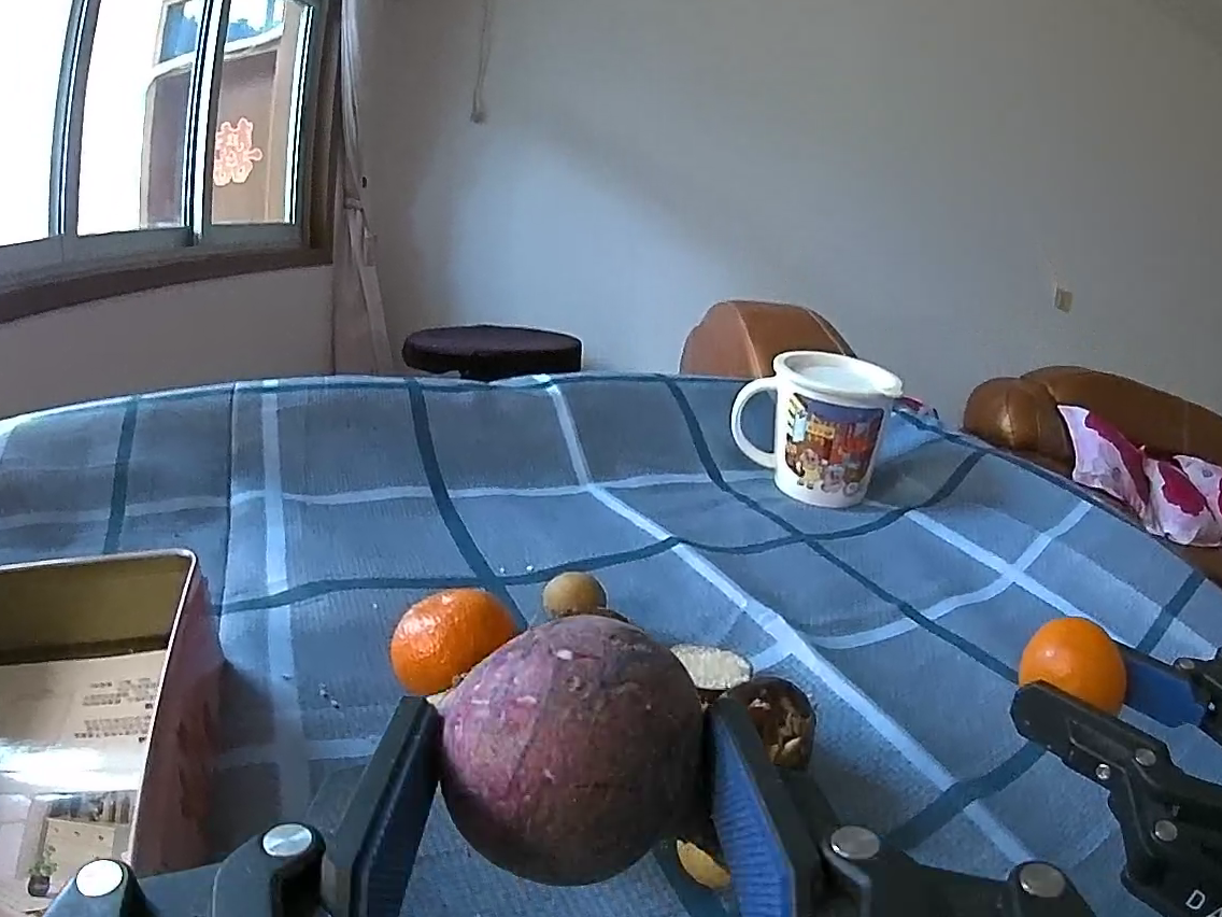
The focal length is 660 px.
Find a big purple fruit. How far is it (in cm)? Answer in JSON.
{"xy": [572, 748], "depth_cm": 9.5}
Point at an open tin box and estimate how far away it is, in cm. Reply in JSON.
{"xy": [188, 661], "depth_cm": 18.8}
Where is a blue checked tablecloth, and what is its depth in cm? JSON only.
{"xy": [366, 489], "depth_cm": 39.0}
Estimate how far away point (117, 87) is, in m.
1.047
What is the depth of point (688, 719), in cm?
10.7
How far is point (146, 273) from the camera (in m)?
1.271
